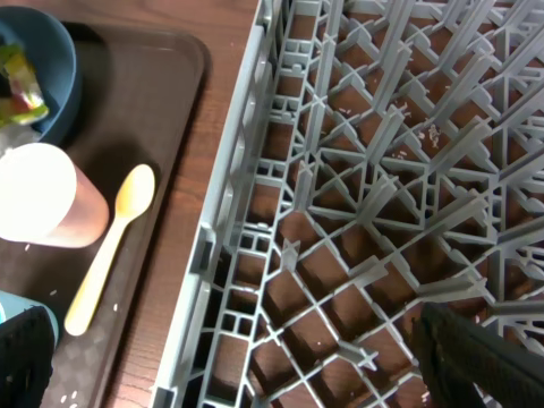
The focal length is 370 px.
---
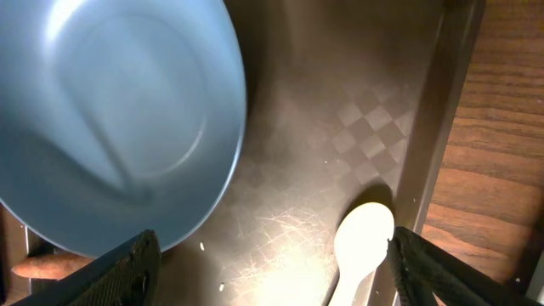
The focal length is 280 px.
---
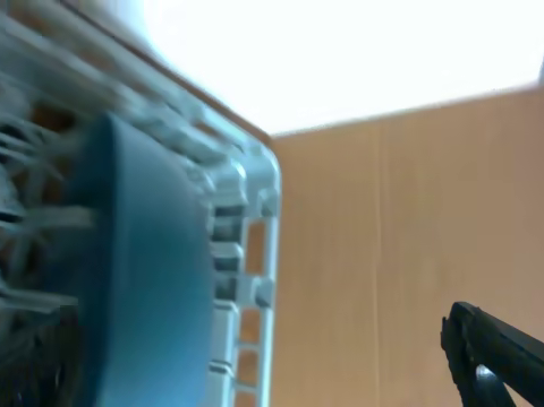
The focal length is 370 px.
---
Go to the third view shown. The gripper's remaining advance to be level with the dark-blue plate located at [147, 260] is 29 millimeters.
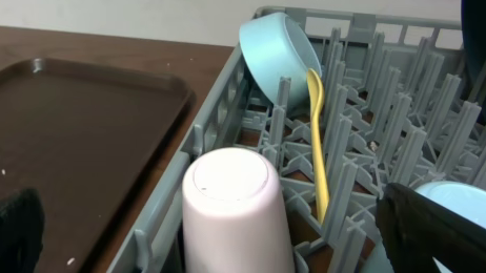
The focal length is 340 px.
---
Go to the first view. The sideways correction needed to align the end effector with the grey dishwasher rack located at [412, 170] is 156 millimeters to the right.
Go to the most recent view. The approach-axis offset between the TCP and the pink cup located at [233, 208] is 64 millimeters.
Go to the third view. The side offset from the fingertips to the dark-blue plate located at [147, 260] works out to 35 millimeters to the left.
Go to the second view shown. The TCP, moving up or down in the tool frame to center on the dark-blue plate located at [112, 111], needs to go 12 millimeters up.
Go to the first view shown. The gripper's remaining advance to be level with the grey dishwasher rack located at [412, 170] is 224 millimeters.
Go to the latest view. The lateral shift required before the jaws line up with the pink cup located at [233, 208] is 15 millimeters to the right.
